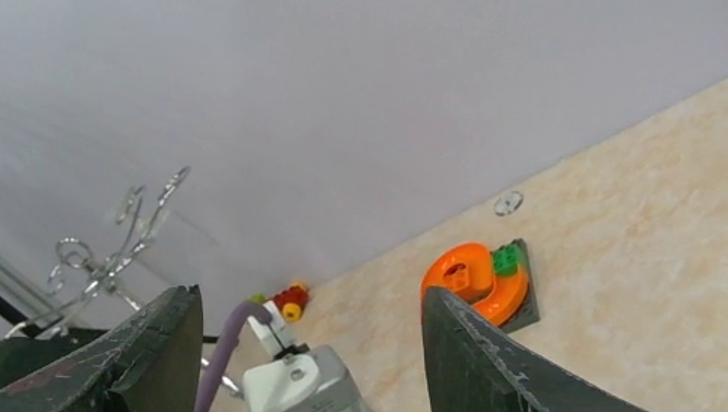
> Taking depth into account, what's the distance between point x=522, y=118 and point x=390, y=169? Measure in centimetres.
around 18.3 cm
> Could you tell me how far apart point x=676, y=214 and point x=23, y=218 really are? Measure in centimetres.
around 92.4 cm
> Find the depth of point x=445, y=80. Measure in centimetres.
around 79.8 cm
